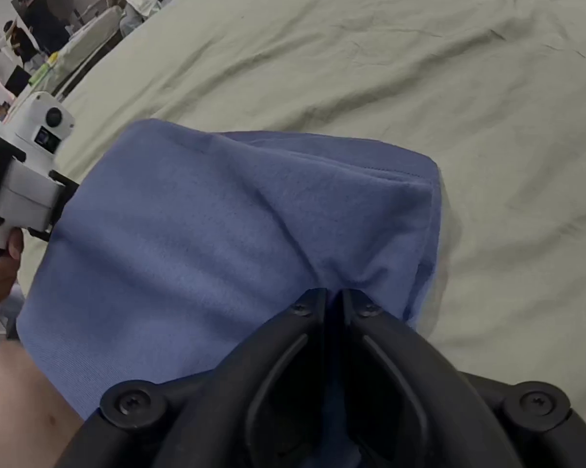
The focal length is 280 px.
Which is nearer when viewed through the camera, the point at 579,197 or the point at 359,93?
the point at 579,197

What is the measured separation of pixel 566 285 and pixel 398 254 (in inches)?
3.16

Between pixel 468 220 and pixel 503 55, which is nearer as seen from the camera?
pixel 468 220

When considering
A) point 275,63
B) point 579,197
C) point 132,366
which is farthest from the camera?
point 275,63

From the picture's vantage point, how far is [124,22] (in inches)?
43.05

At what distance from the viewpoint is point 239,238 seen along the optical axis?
13.1 cm

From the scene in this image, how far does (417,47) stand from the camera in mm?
163

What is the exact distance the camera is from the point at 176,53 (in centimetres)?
32.3

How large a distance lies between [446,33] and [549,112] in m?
0.114

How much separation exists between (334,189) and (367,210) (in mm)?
16

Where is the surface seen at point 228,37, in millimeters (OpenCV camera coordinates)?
(-90, -238, 281)

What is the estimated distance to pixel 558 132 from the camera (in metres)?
0.100

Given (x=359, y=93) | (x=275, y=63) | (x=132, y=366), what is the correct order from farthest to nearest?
(x=275, y=63) → (x=359, y=93) → (x=132, y=366)

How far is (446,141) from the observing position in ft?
0.413

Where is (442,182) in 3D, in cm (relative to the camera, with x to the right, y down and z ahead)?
(7.2, -2.3, 11.8)

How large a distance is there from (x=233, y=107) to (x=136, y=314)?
0.532 feet

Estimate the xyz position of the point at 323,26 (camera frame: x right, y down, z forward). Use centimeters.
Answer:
(2.4, -20.2, 21.8)

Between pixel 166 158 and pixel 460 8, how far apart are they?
295mm

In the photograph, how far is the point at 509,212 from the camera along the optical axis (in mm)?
100

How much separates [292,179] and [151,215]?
0.088 m

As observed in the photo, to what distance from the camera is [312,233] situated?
0.117m

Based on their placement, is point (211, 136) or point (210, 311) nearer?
point (210, 311)

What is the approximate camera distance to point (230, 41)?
0.271m
